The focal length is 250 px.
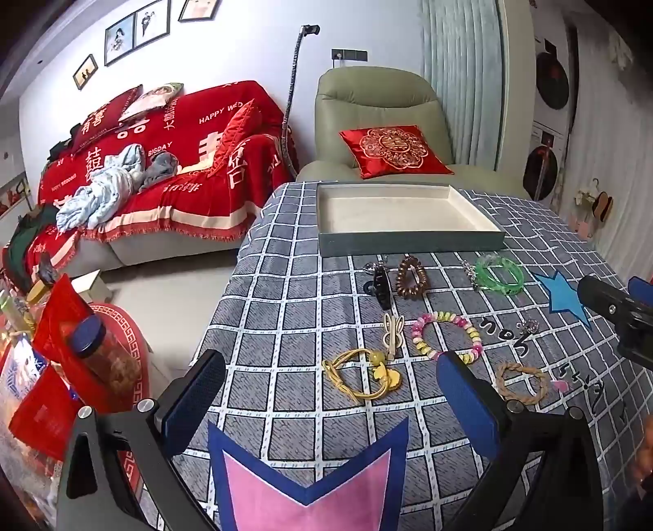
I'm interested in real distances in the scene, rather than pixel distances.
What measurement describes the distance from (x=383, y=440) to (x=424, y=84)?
167.4 centimetres

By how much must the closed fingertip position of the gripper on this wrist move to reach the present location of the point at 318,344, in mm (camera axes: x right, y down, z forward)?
(-10, 25, 96)

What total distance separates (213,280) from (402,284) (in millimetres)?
1123

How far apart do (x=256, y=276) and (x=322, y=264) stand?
3.28 inches

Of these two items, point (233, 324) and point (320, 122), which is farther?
point (320, 122)

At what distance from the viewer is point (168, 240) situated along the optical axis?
100.9 cm

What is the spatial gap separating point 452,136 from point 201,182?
1415 mm

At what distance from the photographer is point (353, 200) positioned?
0.47 meters

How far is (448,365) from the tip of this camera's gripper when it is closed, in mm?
63

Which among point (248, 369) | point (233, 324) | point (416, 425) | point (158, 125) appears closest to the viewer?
point (416, 425)

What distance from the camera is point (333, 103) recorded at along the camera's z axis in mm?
1110

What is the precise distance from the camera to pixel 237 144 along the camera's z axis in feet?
3.07

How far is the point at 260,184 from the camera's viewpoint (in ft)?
2.95

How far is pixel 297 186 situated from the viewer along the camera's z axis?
54.9cm

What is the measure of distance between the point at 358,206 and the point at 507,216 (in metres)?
0.34

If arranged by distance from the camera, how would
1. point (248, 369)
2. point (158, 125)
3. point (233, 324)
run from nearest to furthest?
point (248, 369) < point (233, 324) < point (158, 125)

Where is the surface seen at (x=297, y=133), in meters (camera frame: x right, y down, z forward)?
(-0.221, -1.001, 1.514)

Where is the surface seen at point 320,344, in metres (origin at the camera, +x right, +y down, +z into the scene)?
(-0.008, 0.060, 0.226)

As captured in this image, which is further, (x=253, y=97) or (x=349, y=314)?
(x=253, y=97)

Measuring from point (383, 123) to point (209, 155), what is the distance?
40.25 inches

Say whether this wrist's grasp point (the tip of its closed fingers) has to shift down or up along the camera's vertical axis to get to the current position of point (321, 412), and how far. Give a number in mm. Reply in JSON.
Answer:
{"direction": "down", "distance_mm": 67}

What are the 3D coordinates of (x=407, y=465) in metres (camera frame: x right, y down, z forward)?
(0.055, 0.130, 0.135)

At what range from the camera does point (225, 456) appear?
0.14 metres

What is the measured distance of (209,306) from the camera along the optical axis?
3.441 ft

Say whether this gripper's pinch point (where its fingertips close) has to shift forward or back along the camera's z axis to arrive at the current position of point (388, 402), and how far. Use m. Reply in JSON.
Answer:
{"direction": "forward", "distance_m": 0.046}

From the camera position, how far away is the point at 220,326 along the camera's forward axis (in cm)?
23.6

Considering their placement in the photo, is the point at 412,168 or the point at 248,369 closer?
the point at 248,369
